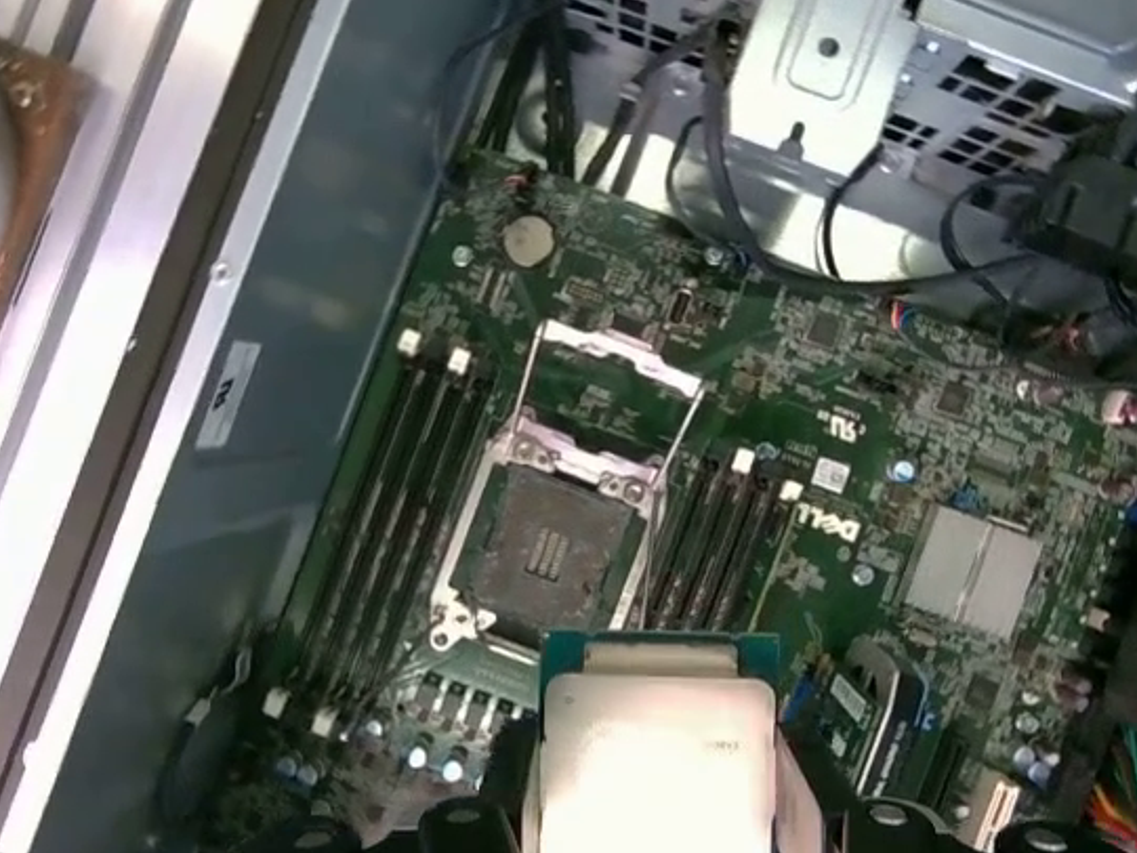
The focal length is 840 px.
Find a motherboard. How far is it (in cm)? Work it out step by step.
Pixel: (616, 429)
Edges: (333, 490), (1063, 758)
Size in the image = sqrt((1063 - 333)^2 + (758 - 490)^2) = 778 px
Actual size: about 31.0 cm
Depth = focal length * actual size / size in the image = 840 * 31.0 / 778 = 33.5 cm
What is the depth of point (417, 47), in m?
0.255
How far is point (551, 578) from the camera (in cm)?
33.1
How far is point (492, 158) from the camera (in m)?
0.337
